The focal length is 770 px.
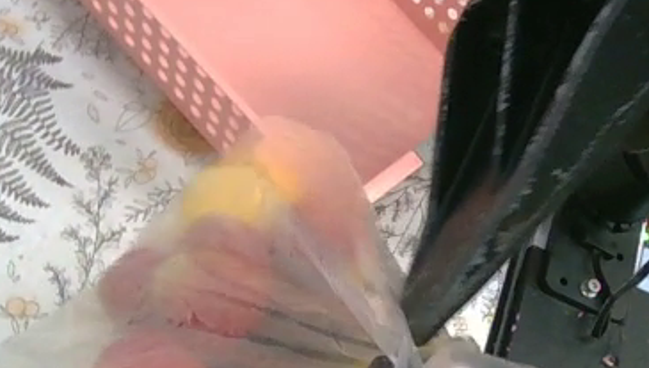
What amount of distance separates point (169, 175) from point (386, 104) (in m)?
0.162

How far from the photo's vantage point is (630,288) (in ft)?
1.762

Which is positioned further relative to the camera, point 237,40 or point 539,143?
point 237,40

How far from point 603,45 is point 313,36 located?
1.449 feet

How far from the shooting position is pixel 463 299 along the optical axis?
0.488 ft

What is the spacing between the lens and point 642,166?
1.626 feet

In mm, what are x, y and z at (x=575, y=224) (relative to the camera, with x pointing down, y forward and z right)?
(30, 546, 185)

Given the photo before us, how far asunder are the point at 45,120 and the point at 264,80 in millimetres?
139

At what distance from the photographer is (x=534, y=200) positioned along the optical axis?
5.50 inches

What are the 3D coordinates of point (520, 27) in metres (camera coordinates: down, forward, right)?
(-0.033, 0.163, 0.042)

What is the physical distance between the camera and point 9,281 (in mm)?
437

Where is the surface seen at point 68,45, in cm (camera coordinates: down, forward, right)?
(-8.4, 51.0, -15.7)

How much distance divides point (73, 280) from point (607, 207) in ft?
1.187

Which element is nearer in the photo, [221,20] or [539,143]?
[539,143]

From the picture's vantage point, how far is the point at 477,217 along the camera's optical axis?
148mm

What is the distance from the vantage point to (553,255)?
53.0cm

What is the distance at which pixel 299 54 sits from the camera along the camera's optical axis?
550 millimetres

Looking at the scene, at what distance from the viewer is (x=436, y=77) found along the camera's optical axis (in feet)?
1.893

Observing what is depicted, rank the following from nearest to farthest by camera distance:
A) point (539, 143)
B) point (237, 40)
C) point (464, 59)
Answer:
1. point (539, 143)
2. point (464, 59)
3. point (237, 40)

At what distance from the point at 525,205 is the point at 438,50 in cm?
46.1

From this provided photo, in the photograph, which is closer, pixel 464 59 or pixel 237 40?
pixel 464 59

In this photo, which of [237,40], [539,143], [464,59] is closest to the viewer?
[539,143]

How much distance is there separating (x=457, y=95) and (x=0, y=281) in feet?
1.114
